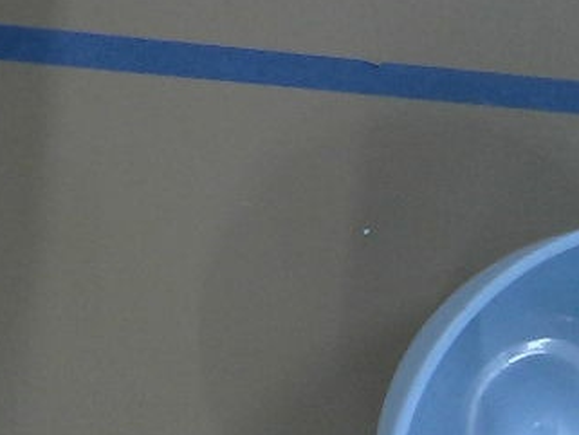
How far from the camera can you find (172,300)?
0.790 feet

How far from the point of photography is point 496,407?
25.2cm

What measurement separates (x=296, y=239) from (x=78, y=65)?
3.15 inches

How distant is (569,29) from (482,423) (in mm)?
122

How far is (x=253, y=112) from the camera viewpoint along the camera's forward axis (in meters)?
0.242

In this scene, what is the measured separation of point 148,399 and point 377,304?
0.243ft

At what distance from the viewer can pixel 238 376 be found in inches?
9.71

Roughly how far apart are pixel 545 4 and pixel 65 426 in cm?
19.0

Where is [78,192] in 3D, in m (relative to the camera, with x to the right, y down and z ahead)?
(-0.060, -0.007, 0.233)

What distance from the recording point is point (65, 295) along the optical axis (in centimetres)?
23.4

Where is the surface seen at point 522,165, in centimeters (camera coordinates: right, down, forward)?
(7.1, -1.6, 26.2)

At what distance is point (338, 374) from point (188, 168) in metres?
0.077

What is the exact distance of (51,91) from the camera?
0.754 feet

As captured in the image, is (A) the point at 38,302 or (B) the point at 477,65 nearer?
(A) the point at 38,302

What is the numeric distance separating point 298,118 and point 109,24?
0.060 m

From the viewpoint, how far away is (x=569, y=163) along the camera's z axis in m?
0.265

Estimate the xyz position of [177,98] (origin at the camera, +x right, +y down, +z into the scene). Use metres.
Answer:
(-0.032, -0.034, 0.237)

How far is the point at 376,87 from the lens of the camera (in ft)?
0.820

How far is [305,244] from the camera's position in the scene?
249mm

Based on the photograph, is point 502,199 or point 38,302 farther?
point 502,199

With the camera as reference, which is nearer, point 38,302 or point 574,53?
point 38,302
